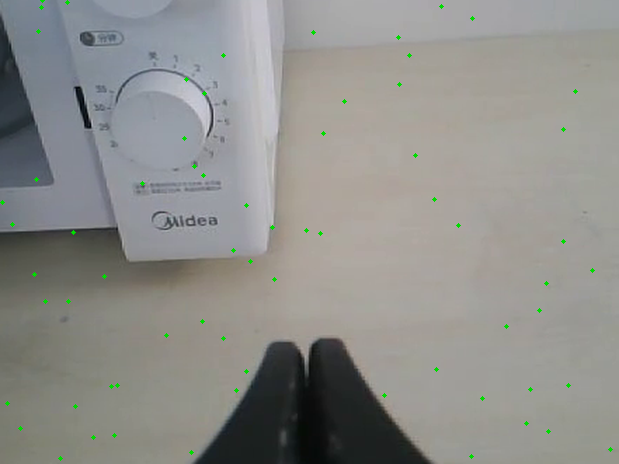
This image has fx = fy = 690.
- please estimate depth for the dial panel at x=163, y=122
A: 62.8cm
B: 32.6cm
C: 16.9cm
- B
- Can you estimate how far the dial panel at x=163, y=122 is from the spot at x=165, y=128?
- 0.3cm
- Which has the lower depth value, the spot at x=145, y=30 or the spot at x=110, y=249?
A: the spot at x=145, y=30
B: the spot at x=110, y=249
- A
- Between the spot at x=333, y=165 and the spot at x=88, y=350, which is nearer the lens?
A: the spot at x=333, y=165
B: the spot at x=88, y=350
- B
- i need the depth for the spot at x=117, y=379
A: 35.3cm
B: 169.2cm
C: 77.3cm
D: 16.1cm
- A
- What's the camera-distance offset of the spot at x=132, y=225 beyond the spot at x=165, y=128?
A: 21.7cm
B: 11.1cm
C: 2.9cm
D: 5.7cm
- D
